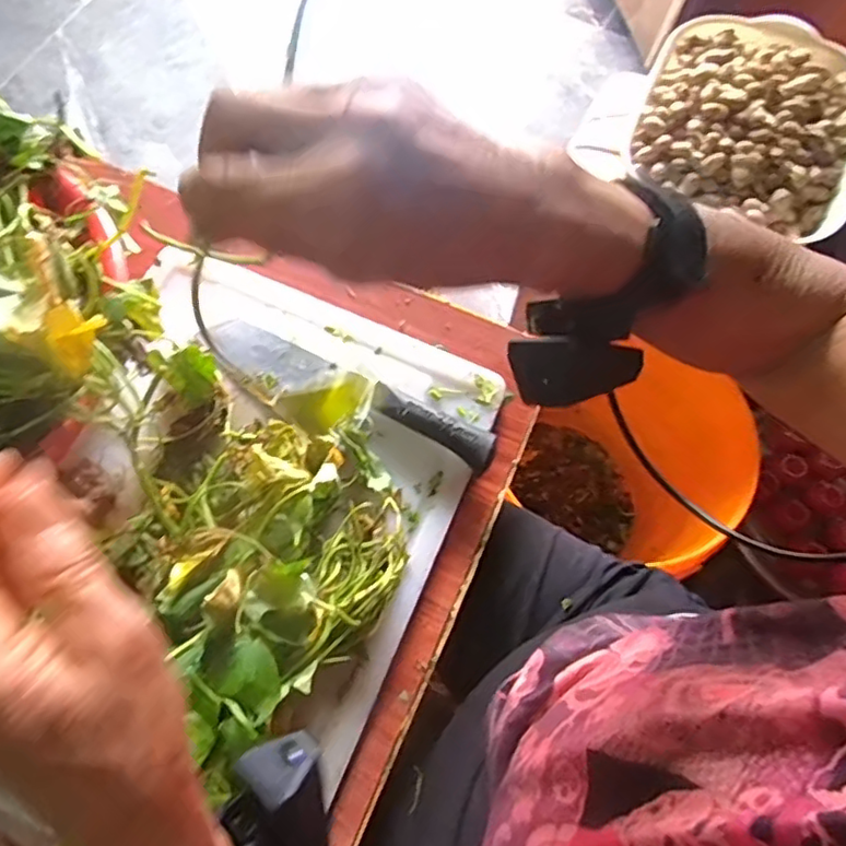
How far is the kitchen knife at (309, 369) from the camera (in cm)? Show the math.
Edges: (206, 334), (491, 460)
Real size parallel to the image plane ~ 26.0 cm
Apparent size = sqrt((491 - 206)**2 + (460 - 334)**2) = 312 px
Focal length ~ 670 px
Distance = focal length * real size / apparent size = 670 * 26.0 / 312 = 55.8 cm
